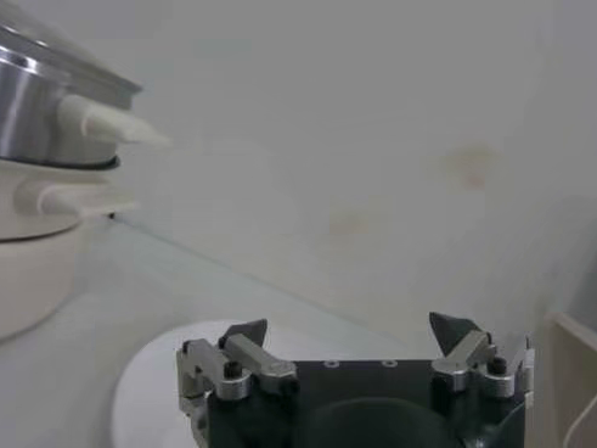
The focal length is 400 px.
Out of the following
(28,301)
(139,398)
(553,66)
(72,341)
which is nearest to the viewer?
(139,398)

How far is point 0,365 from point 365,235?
500mm

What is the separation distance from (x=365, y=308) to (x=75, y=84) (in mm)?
541

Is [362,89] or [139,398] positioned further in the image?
[362,89]

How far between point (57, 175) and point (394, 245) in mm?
512

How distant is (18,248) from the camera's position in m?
0.293

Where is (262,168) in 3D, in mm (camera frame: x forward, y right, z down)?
(671, -58, -91)

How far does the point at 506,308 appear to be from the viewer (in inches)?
26.65

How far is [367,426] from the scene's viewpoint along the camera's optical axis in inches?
4.84

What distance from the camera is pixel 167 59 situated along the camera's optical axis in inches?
26.36

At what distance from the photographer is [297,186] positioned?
67.0 centimetres

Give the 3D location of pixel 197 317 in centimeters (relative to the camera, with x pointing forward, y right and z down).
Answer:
(48.5, -11.8, 11.0)

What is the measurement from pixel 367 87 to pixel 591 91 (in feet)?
1.229

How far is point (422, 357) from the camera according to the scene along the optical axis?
0.653m

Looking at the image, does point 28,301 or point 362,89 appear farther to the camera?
point 362,89

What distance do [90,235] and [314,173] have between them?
344 millimetres

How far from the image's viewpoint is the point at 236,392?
14.5cm

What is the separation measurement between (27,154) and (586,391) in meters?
0.700

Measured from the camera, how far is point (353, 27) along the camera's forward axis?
0.639 m

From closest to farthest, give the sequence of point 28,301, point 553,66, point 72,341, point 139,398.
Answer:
1. point 139,398
2. point 28,301
3. point 72,341
4. point 553,66

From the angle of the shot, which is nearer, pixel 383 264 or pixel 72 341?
pixel 72 341

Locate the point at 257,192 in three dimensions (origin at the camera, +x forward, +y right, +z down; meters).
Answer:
(0.675, -0.067, -0.051)

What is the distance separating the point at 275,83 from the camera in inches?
26.16
